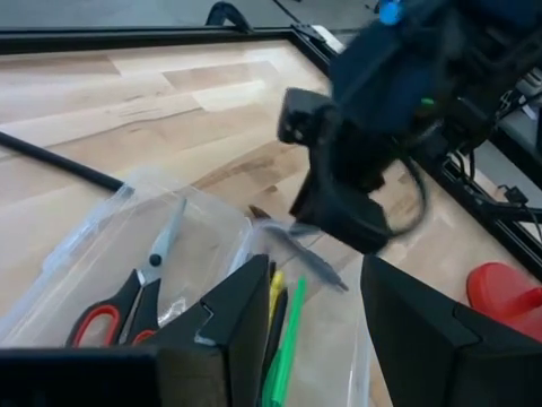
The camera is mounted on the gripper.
Prompt: Is the fingertip distance to the red-handled scissors shorter than 4.3 in?
Response: No

Prompt: Left or right of the claw is the black pen near (107, 182)?
Response: Left

Prompt: Tell me how much farther the gripper must advance to line up with the black pen near (107, 182).
Response: 10 in

